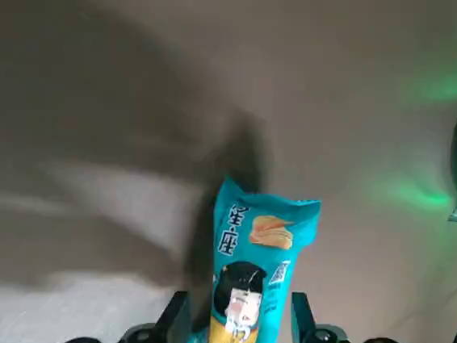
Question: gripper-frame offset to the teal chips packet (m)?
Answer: right: 0.010 m, up: 0.038 m and back: 0.002 m

